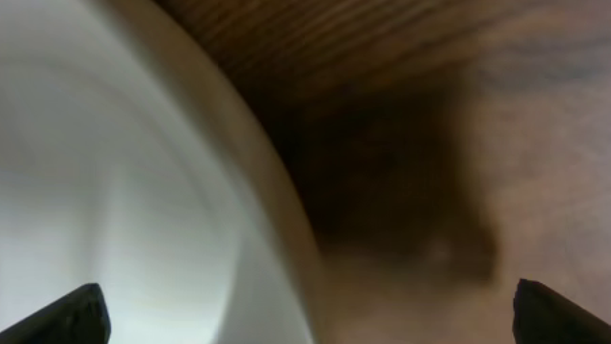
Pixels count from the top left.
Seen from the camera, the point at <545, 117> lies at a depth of 88 millimeters.
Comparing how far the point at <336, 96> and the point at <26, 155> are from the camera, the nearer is the point at <336, 96>.
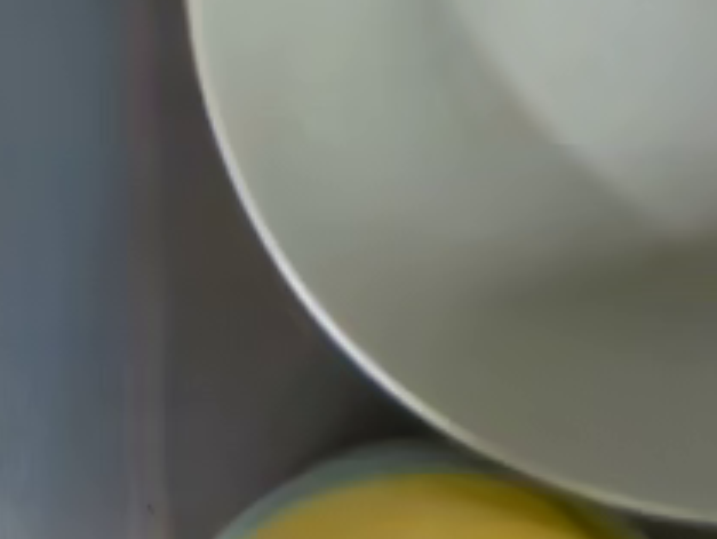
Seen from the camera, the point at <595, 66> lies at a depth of 252 millimeters.
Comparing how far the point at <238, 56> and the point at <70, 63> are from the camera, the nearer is the point at <238, 56>.
